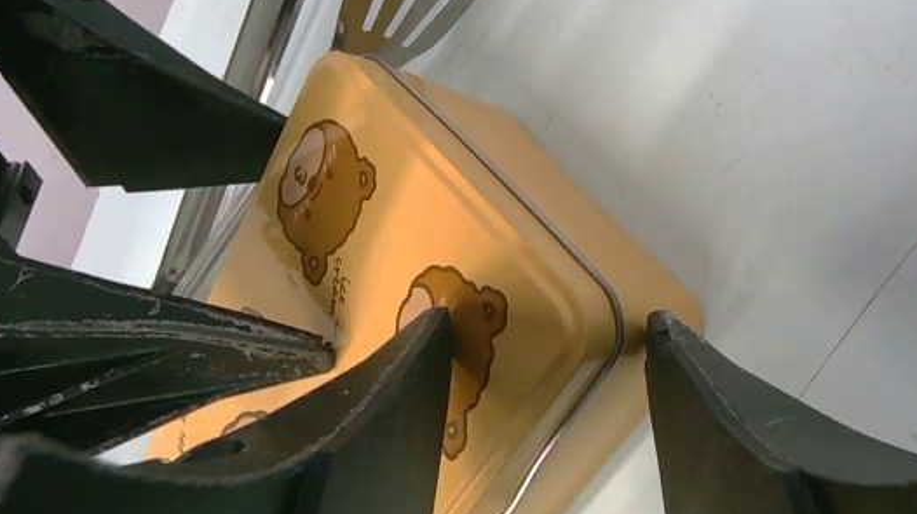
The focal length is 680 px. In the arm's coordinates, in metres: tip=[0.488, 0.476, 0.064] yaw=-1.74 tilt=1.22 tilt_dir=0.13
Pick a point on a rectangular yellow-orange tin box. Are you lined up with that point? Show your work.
Rectangular yellow-orange tin box: at (441, 225)
Where the gripper would land if lowered straight down: (548, 323)
Gap right in the image ~ -0.021 m
Gap up in the image ~ 0.023 m
Image right, in the arm's axes = (cos(yaw), sin(yaw)) = (cos(-1.74), sin(-1.74)) = (-0.168, -0.986)
Image up, in the arm's axes = (-sin(yaw), cos(yaw)) = (0.986, -0.168)
Move = gap right * image right + gap up * image up = -0.021 * (-0.168, -0.986) + 0.023 * (0.986, -0.168) = (0.026, 0.017) m
Target = tip + move = (0.488, 0.476) + (0.026, 0.017) = (0.514, 0.493) m
Length of the move = sqrt(0.026**2 + 0.017**2) = 0.031 m
Lined up (within 0.02 m)? 0.031 >= 0.02, so no
